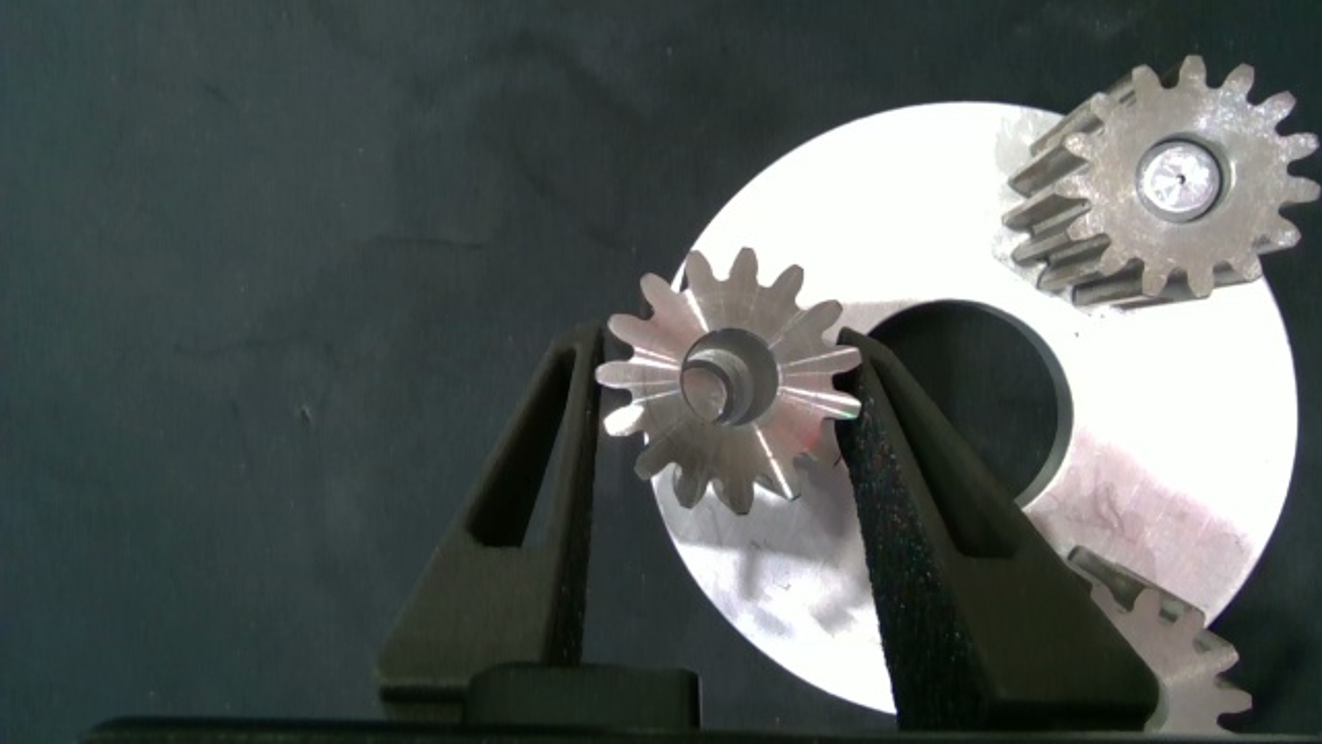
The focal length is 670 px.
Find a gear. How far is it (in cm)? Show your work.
Position in the image: (728, 373)
Edge pixels: (642, 476), (796, 304)
Apparent size = √((796 − 642)² + (476 − 304)²) = 231 px
Real size ≈ 3.6 cm
Depth = focal length × real size / apparent size = 670 × 3.6 / 231 = 10.4 cm
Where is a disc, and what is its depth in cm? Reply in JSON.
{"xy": [878, 205], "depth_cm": 15.3}
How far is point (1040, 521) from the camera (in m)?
0.152
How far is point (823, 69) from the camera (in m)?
0.161
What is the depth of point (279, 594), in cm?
18.1
